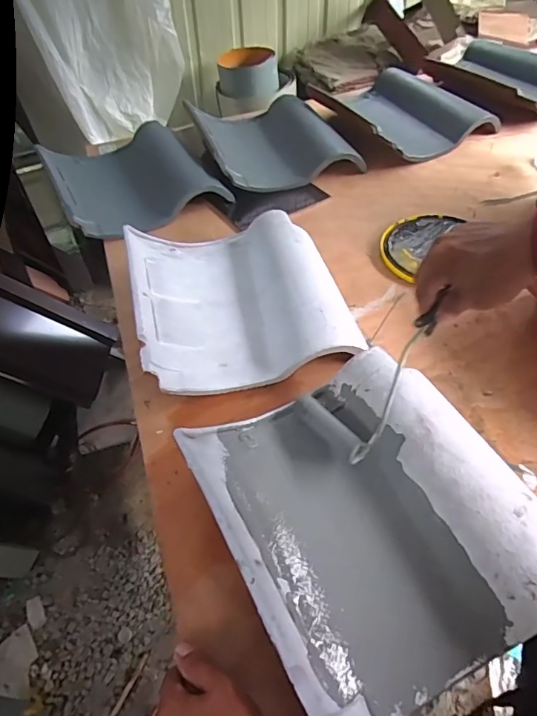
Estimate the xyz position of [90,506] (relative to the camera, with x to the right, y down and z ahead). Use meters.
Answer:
(-0.529, 0.441, 1.380)

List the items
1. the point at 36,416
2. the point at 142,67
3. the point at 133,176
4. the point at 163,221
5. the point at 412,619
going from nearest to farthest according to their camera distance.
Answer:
the point at 412,619
the point at 163,221
the point at 133,176
the point at 36,416
the point at 142,67

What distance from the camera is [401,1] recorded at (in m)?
1.808

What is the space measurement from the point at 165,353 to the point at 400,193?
1.930ft

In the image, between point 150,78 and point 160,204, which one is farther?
point 150,78

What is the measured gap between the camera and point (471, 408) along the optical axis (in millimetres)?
597

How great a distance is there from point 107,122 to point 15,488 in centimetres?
132.7

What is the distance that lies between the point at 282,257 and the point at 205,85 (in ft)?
4.882

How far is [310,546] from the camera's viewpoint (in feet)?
1.556

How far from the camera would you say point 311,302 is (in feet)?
2.155

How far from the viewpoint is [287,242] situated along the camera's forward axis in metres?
0.740

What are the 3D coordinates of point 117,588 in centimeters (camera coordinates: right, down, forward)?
(-39.7, 60.8, 122.5)

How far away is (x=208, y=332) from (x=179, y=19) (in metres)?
1.530

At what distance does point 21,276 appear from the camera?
1.881 metres

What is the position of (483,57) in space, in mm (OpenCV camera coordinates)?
(558, -782, 1210)

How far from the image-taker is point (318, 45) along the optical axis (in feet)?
6.051

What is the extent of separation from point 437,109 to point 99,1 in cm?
122.6

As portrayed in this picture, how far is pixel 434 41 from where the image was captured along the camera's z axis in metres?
1.756

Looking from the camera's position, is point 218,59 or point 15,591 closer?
point 15,591

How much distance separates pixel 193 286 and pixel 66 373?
100.3 cm

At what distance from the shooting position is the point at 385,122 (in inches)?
41.83

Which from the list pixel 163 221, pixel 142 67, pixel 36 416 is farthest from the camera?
pixel 142 67

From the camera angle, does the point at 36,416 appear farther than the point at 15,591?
Yes
